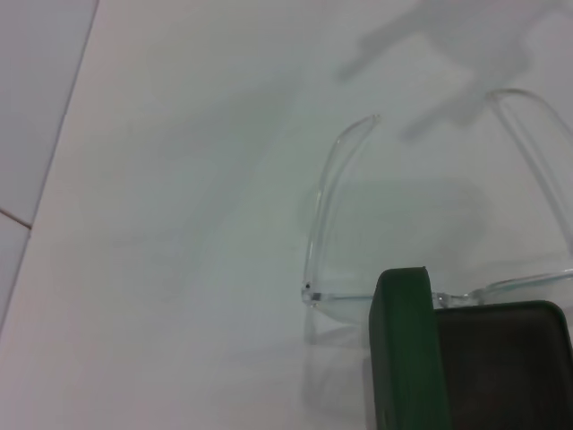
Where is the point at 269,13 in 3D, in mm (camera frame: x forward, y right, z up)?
(429, -9, 159)

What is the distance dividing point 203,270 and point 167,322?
3.9cm

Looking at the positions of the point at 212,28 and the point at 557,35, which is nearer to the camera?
the point at 557,35

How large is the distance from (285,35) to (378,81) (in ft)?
0.31

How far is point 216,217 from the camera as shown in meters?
0.36

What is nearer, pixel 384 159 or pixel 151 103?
pixel 384 159

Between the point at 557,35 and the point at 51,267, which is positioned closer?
the point at 557,35

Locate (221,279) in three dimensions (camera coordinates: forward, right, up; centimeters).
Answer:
(34.2, -3.7, -3.9)

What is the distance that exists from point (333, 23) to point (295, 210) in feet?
0.49

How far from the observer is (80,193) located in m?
0.42

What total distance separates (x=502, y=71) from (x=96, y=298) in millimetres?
303

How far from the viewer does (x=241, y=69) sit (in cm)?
41.4

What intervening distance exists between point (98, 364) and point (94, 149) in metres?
0.17

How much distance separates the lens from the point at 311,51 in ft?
1.29

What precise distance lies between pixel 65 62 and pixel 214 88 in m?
0.15

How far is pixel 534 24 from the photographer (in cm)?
33.5

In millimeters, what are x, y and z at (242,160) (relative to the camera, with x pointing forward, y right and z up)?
(371, -26, 39)

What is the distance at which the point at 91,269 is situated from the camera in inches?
15.27

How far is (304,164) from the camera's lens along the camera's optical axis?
1.150ft

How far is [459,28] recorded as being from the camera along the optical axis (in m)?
0.35

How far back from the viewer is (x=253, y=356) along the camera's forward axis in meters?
0.32
